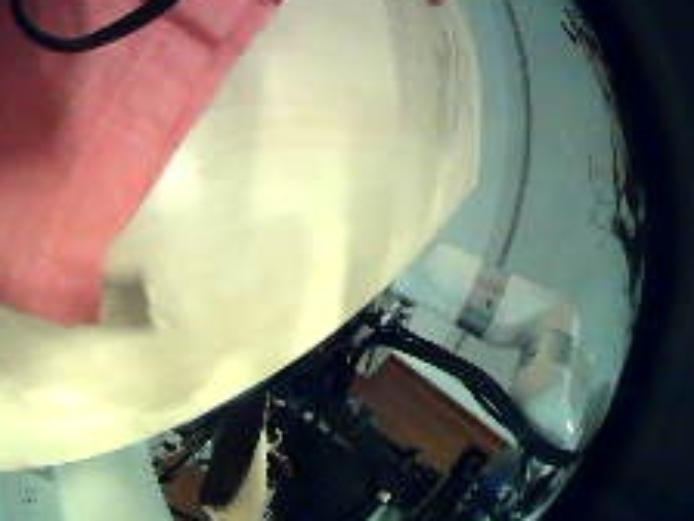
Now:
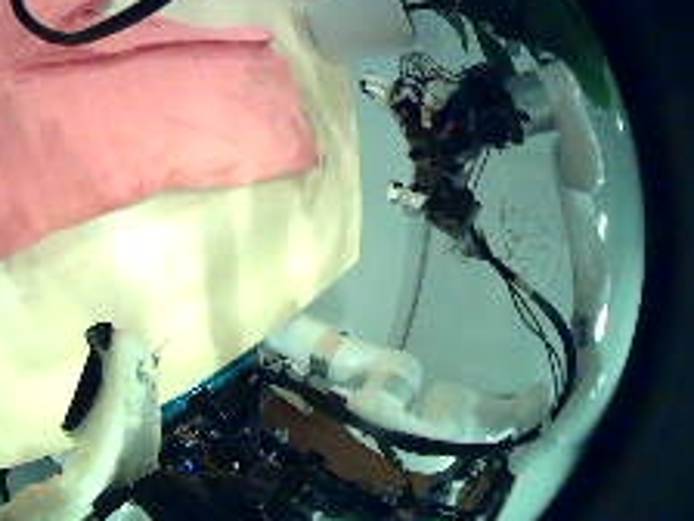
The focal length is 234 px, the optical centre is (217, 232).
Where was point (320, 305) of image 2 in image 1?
hidden
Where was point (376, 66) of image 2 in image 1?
out of view
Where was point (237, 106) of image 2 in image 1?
out of view
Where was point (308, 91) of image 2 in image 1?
out of view
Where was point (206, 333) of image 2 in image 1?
[356, 241]
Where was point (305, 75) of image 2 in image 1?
out of view
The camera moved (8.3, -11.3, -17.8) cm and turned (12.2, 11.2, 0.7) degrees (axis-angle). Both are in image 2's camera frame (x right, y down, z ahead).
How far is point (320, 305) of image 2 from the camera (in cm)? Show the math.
In image 1: hidden, so can't triangulate
Depth ≈ 136.9 cm
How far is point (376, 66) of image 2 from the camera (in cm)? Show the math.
In image 1: out of view, so can't triangulate
Depth ≈ 71.4 cm
